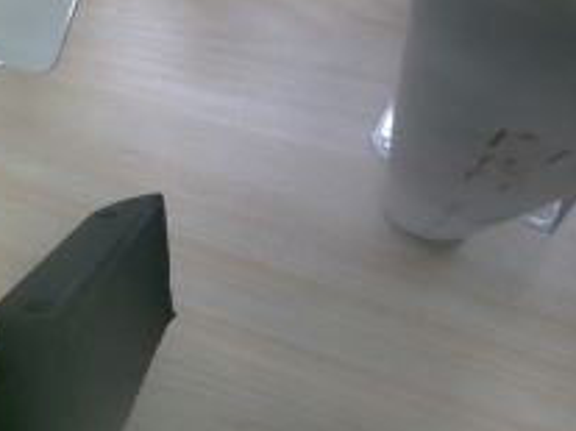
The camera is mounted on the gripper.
Prompt: the pale wooden table near <271, 43> vs the point at <457, 68>, which is further away
Use a full sentence.
Response: Checking the pale wooden table near <271, 43> against the point at <457, 68>, the farther from the camera turns out to be the pale wooden table near <271, 43>.

Prompt: What's the distance from my viewpoint to the point at <190, 201>? Report lengths in centimetres. Roughly is fine. Use a full sentence.
Response: In camera coordinates, the point at <190, 201> has a depth of 27cm.

Prompt: Which one is more distant from the lens: the point at <173, 234> or the point at <143, 240>? Use a full sentence.
Response: In terms of distance to the camera, between the point at <173, 234> and the point at <143, 240> the larger belongs to the point at <173, 234>.

Prompt: Kindly provide the distance between the point at <513, 126> and the pale wooden table near <271, 43>. Report lengths in centimetres. Roughly is fine. Use a full sentence.
Response: The real-world distance between the point at <513, 126> and the pale wooden table near <271, 43> is approximately 21cm.

